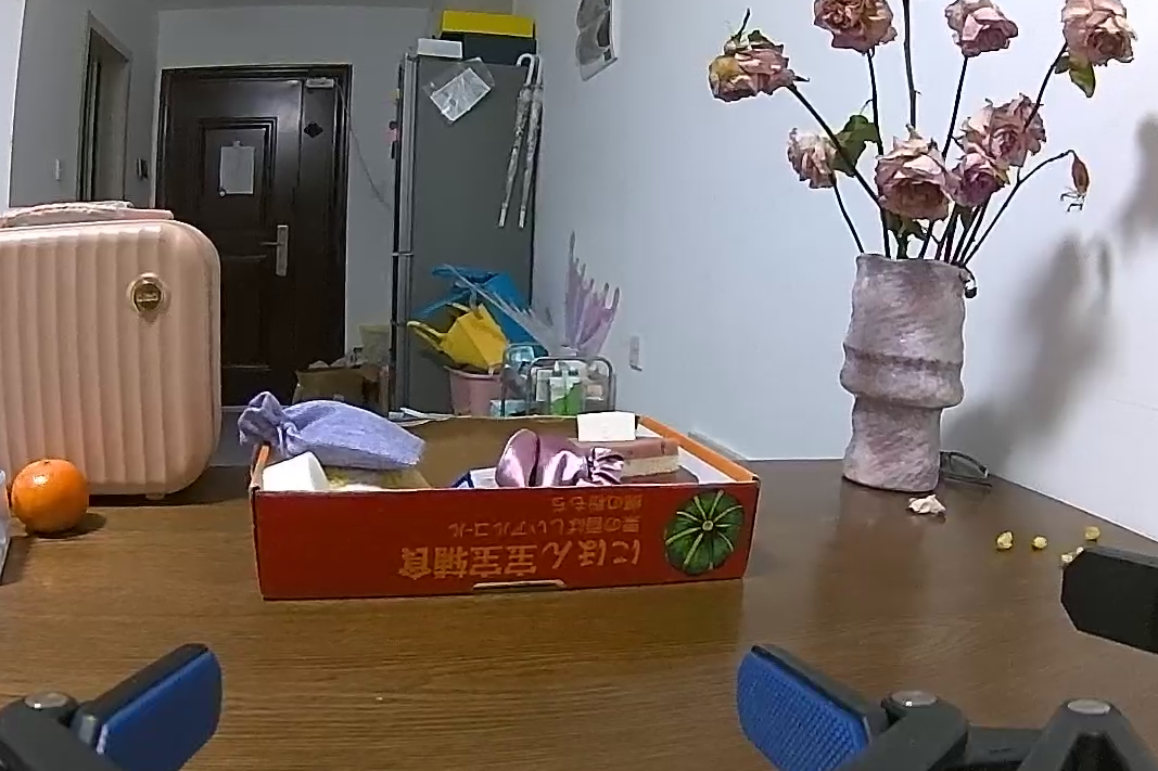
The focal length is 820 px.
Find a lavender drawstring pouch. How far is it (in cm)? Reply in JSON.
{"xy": [330, 429], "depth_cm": 55.3}
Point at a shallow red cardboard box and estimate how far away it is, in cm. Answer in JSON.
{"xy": [501, 557], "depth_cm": 50.2}
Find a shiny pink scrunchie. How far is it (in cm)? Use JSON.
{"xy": [551, 463], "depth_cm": 51.9}
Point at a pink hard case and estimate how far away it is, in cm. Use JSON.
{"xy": [52, 367], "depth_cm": 60.5}
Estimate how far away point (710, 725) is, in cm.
36.2
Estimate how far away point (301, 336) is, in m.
4.919
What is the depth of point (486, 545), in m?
0.498
